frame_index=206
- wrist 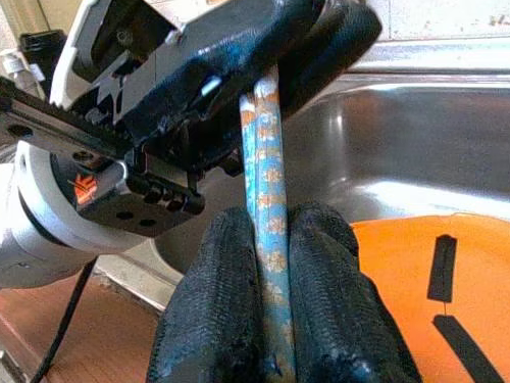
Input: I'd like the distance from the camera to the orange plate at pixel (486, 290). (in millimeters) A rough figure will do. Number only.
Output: 351
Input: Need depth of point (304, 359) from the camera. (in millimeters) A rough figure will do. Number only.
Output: 64
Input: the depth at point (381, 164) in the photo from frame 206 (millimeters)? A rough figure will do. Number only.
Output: 553
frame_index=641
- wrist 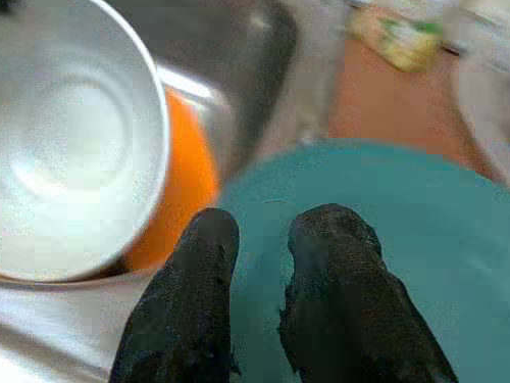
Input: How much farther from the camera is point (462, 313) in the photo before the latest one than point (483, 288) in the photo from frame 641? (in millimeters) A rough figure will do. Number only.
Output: 126
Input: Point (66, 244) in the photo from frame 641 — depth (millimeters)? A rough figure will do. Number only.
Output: 234
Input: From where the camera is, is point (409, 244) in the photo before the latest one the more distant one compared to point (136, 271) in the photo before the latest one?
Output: Yes.
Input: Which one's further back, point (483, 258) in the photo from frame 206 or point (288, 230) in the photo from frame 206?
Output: point (483, 258) in the photo from frame 206
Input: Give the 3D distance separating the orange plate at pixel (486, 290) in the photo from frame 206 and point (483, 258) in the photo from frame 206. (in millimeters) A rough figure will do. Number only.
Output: 37
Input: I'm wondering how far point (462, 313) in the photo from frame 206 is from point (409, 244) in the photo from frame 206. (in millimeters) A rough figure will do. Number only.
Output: 86
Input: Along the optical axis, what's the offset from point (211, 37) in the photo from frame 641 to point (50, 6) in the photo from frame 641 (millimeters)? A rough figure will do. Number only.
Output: -236
